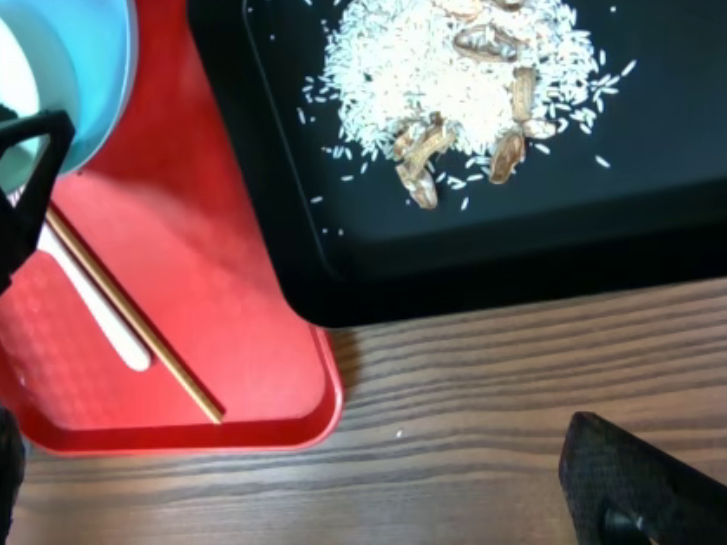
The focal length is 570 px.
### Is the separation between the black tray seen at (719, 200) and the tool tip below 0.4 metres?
yes

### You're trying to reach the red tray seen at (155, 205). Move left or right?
left

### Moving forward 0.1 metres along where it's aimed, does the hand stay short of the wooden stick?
yes

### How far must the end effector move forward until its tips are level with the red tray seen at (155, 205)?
approximately 0.251 metres

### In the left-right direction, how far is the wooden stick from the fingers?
left by 0.156 metres

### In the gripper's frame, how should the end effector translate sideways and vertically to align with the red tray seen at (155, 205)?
left by 0.086 metres, down by 0.059 metres

